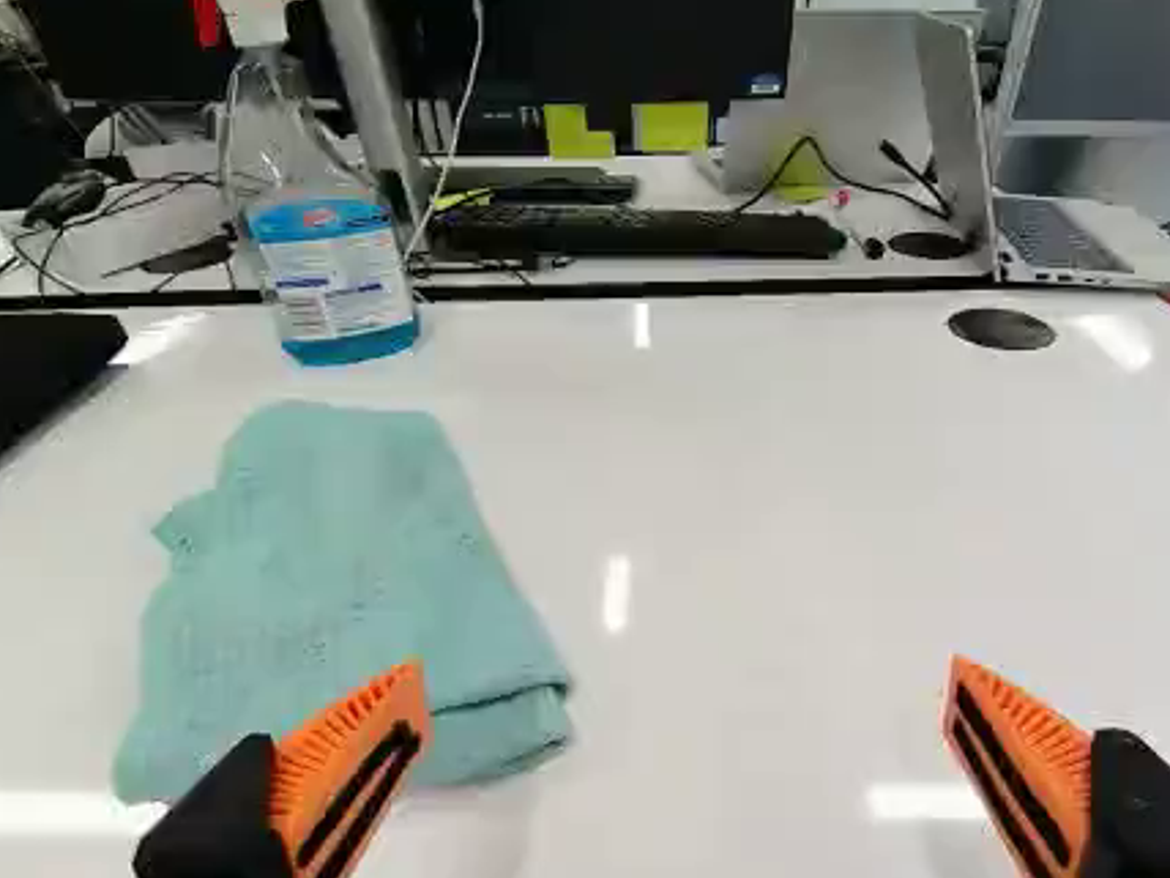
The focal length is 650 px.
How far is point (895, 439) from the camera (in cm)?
44.2
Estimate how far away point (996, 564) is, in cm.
34.2
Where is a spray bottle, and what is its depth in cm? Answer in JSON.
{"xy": [313, 168], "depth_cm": 40.9}
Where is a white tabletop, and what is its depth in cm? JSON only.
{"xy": [928, 540], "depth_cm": 35.8}
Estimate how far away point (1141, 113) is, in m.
2.135
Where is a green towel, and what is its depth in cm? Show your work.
Position in the image: (326, 581)
Opposite edges: (146, 606), (515, 585)
Size in the image = √((515 - 146)² + (606 - 585)²) = 370 px
Real size ≈ 16.0 cm
Distance = focal length · real size / size in the image = 650 · 16.0 / 370 = 28.1 cm
